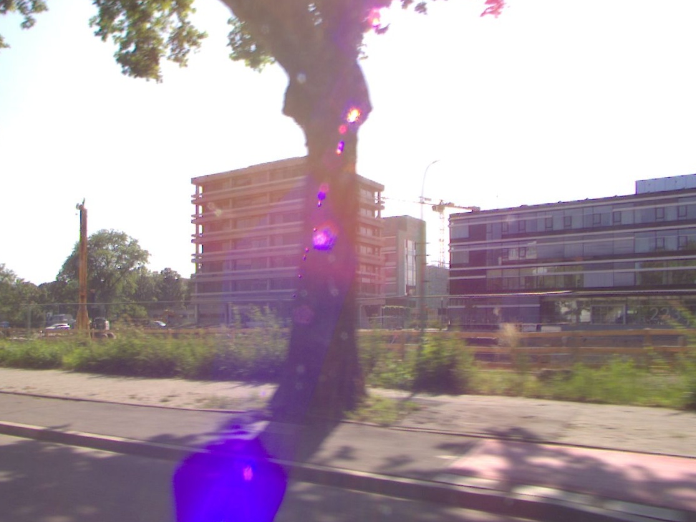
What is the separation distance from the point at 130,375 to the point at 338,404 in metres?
8.04

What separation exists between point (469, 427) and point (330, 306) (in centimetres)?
246

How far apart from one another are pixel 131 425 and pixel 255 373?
5081 millimetres

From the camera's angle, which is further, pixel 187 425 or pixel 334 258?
pixel 334 258

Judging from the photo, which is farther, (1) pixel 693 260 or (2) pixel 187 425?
(1) pixel 693 260

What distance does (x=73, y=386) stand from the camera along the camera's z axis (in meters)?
12.2

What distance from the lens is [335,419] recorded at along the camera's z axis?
812 cm

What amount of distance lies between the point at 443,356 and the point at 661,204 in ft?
265

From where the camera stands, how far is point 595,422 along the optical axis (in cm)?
847

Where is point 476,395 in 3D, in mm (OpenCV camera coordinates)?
(2248, 2302, 11044)

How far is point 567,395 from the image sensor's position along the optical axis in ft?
34.9

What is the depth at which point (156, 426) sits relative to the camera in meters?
8.03

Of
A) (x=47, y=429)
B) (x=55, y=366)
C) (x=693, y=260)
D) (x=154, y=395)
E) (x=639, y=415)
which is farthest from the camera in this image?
(x=693, y=260)

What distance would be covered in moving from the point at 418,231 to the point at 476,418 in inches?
201

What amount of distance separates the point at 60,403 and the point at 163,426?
3203mm

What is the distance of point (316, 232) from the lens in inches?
354

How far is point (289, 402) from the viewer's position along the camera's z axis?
8.69m

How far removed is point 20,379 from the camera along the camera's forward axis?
13530mm

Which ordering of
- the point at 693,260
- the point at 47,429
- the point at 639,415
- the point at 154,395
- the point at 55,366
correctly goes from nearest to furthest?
the point at 47,429 < the point at 639,415 < the point at 154,395 < the point at 55,366 < the point at 693,260

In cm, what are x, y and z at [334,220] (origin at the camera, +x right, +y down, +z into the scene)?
(-21, -55, 886)

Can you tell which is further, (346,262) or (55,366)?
(55,366)

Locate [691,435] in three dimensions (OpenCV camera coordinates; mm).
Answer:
(4154, 2050, 7820)

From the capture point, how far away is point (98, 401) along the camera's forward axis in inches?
399
